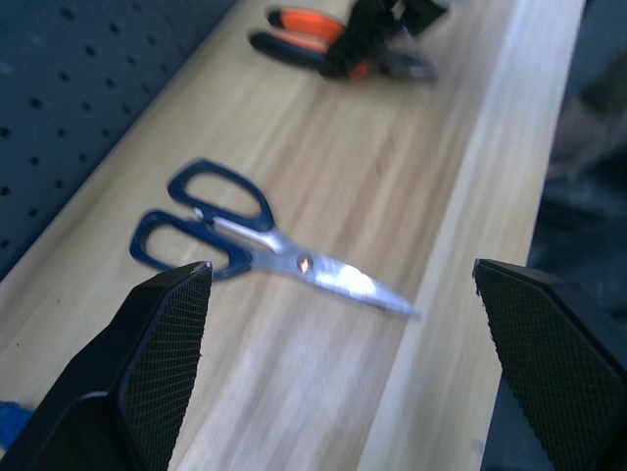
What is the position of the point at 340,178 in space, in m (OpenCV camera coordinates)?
(0.018, -0.040, 0.265)

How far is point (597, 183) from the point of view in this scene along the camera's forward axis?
90.2 cm

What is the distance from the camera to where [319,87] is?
0.994ft

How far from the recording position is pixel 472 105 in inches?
11.62

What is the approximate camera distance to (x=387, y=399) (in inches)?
8.02

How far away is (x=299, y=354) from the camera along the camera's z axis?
0.21 m

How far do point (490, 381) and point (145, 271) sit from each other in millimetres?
210

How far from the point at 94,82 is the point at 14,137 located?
61mm

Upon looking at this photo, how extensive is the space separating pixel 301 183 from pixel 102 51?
0.499 ft

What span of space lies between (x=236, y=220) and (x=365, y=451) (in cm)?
15.1

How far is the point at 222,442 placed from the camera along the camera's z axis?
0.20 metres

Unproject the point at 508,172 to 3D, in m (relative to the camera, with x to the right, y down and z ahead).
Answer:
(0.137, -0.045, 0.269)

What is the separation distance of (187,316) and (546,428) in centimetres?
7.6

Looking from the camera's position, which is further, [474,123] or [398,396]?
[474,123]

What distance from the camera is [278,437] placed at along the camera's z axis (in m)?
0.20

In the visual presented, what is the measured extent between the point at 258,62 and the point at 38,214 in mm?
197

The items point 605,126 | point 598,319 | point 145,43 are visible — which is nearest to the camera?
point 598,319

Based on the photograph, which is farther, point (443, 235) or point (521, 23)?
point (521, 23)

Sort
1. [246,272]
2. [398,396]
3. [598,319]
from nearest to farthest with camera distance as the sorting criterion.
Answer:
[598,319]
[398,396]
[246,272]

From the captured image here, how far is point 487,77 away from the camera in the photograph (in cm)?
31.0

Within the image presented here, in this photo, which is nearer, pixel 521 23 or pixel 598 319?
pixel 598 319

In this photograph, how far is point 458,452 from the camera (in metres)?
0.19

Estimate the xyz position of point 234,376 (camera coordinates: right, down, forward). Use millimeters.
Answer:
(-43, 75, 209)
